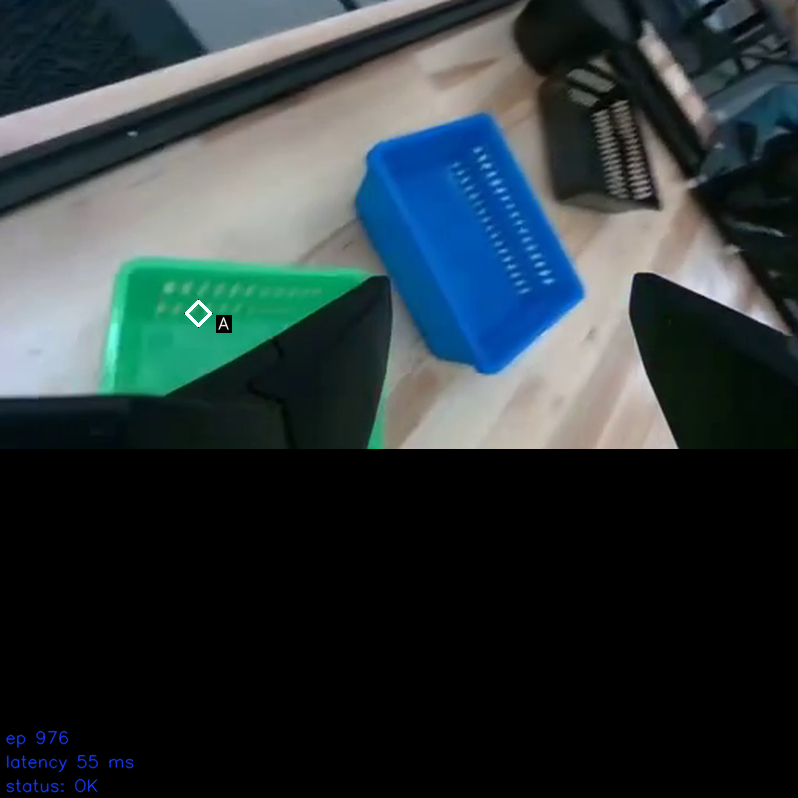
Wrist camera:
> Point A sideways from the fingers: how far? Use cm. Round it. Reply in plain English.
Lining my fingers up with point A takes a sideways move of 15 centimetres to the left.
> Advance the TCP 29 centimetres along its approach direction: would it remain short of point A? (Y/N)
N
